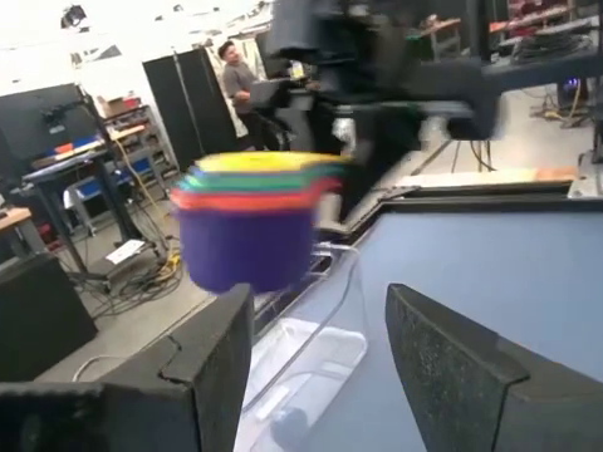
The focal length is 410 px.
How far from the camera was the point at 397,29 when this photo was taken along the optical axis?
0.888ft

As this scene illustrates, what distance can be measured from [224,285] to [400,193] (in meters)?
0.621

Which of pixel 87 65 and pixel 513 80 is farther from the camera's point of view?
pixel 87 65

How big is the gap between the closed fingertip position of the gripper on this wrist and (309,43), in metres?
0.186

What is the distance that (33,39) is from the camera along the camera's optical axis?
4.250 metres

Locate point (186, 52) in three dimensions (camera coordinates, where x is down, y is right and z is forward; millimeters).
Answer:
(-2404, -1595, 5564)

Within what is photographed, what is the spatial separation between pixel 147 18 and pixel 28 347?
4.544 m

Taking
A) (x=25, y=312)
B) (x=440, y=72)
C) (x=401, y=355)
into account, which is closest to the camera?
(x=401, y=355)

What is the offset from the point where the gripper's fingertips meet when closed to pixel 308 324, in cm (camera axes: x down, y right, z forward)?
(9.8, 0.2, 37.9)

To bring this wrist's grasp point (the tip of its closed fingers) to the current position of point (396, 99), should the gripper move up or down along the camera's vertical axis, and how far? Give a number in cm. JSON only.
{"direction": "up", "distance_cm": 10.0}

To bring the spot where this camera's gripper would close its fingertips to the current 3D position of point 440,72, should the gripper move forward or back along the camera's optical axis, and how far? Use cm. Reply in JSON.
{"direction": "forward", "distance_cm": 13.4}

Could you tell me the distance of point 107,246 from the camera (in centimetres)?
370.9

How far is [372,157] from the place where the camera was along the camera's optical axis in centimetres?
26.7

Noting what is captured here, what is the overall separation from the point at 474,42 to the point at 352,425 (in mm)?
1014

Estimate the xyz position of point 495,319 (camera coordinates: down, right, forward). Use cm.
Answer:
(9.5, 19.6, 41.9)

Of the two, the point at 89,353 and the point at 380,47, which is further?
the point at 89,353

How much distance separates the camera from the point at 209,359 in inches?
2.54

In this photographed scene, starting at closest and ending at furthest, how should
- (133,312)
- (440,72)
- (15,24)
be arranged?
(440,72) < (133,312) < (15,24)

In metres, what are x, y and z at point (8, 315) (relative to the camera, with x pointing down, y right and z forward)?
(0.483, -1.579, 2.097)

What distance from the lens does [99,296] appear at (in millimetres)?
3014

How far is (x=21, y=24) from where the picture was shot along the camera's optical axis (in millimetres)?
4149

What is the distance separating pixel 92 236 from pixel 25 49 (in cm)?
213.8

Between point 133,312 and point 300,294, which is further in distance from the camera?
point 133,312

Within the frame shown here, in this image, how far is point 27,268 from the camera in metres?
2.180

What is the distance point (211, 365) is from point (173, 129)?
237.71 inches

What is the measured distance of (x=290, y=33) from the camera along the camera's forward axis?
0.243 meters

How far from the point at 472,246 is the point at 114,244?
3.686 meters
